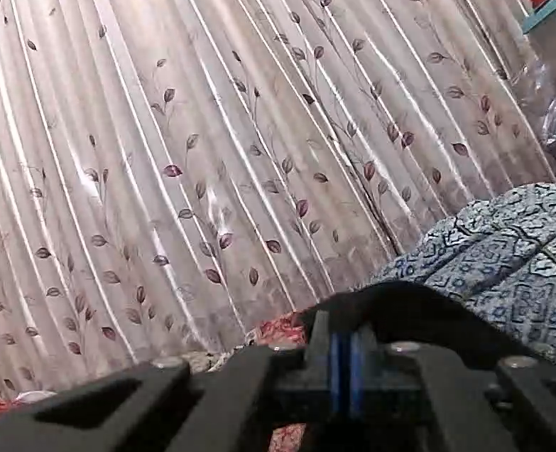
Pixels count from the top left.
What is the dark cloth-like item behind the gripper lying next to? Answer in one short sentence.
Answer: The dark item is next to the blue and white patterned fabric.
how far away is the curtain at (176,97) from the camera in this shot
Use metres.
Answer: 1.33
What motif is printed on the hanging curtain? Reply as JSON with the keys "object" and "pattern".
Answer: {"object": "curtain", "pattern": "leaves on vines"}
How much distance lies between the curtain at (176,97) and the spot at (189,320), point to point? Use metres.
Answer: 0.58
If I'm looking through this camera, how far away is the spot at (189,320)? Use metres.
Answer: 1.35
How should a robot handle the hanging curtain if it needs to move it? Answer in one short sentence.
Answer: Pinch a fold of the fabric gently and slide it sideways without yanking it.
